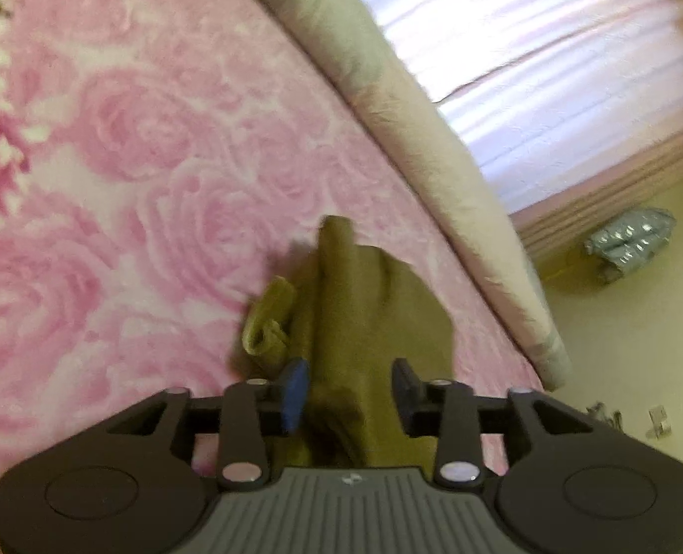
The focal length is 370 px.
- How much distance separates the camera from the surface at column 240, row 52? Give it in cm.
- 38.1 centimeters
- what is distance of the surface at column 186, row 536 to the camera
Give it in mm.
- 42 millimeters
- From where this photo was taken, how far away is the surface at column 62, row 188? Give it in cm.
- 14.5 centimeters
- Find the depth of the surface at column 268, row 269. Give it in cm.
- 26.5 centimeters
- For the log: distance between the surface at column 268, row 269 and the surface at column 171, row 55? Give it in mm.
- 218 millimeters
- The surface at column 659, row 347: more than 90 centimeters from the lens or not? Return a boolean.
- true
